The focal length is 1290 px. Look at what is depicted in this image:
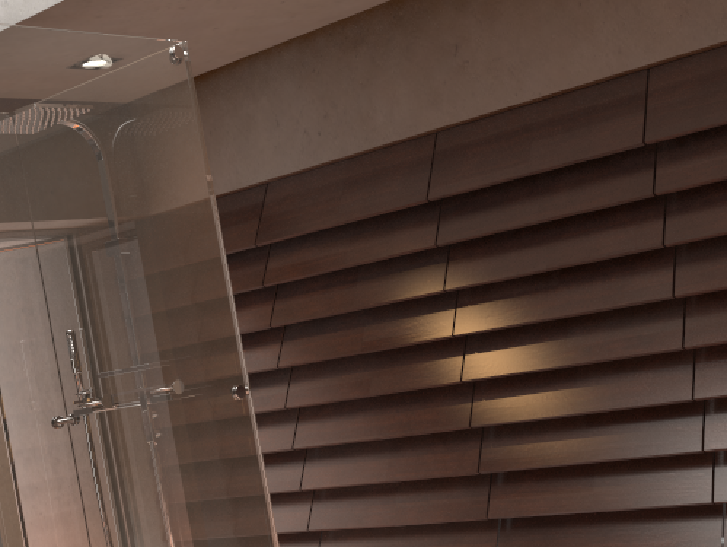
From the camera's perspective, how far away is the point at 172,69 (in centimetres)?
394

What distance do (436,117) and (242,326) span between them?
1.41 m

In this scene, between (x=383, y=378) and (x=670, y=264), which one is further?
(x=383, y=378)

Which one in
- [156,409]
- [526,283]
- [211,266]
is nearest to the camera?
[156,409]

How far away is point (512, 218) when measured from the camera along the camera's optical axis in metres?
5.11

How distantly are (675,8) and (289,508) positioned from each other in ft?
9.30

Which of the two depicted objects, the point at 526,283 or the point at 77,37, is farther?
the point at 526,283

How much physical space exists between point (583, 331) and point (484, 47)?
1.20 meters

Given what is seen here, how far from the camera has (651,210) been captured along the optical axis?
4.81 m

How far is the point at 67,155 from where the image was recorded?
356cm

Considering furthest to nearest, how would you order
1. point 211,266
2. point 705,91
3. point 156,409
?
point 705,91
point 211,266
point 156,409

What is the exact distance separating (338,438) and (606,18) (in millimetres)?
2145

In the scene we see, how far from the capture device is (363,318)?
5677 mm

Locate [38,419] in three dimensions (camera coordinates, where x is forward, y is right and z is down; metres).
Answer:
(3.32, -0.84, 0.38)

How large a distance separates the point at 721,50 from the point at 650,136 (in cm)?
39

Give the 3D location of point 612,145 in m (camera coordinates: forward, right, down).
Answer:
(4.82, 0.92, -0.47)

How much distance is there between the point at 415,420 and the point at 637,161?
1463 millimetres

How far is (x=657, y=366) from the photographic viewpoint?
4837 millimetres

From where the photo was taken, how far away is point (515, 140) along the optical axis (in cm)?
515

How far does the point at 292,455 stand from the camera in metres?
6.00

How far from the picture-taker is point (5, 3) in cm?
455

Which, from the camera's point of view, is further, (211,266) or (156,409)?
(211,266)

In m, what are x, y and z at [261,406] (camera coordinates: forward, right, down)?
(5.99, -0.47, 0.62)
